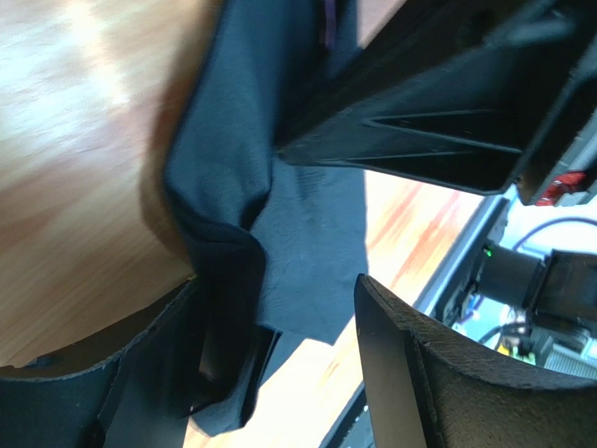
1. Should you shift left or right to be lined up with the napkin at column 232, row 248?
I'd say left.
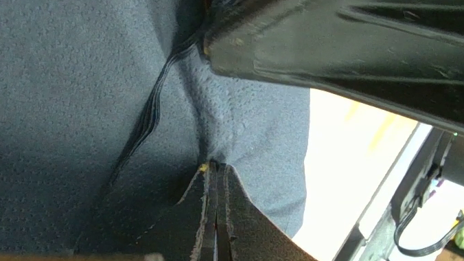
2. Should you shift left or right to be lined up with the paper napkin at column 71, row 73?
I'd say left.
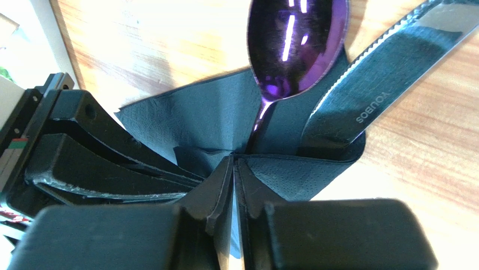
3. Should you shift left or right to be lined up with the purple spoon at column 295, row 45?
I'd say right.
